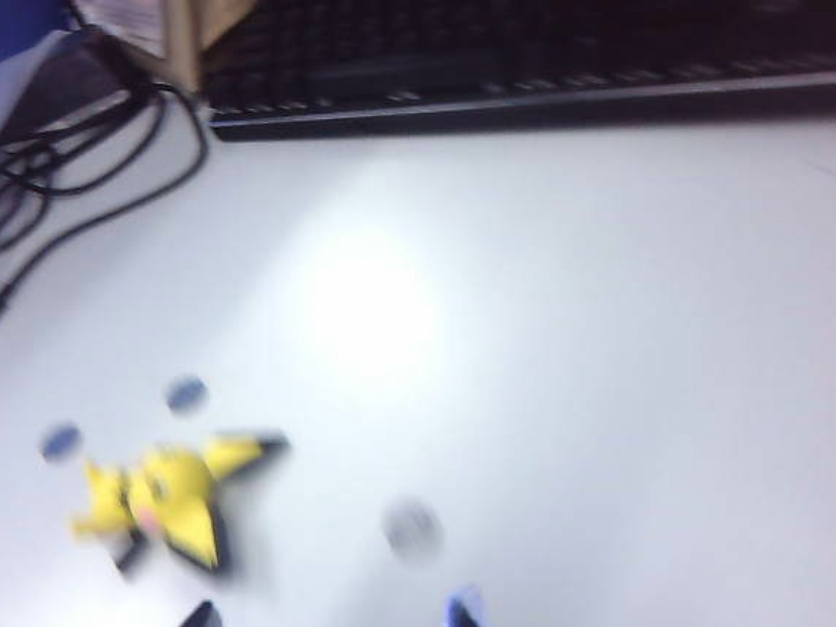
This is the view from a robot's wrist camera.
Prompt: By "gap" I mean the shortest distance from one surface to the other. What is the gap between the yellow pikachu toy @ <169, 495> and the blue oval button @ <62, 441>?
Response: about 4 centimetres

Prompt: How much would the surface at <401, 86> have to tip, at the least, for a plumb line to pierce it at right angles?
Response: about 73 degrees

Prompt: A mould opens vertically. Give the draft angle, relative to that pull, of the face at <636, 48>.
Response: about 62 degrees

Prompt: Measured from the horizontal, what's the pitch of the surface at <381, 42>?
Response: about 3 degrees

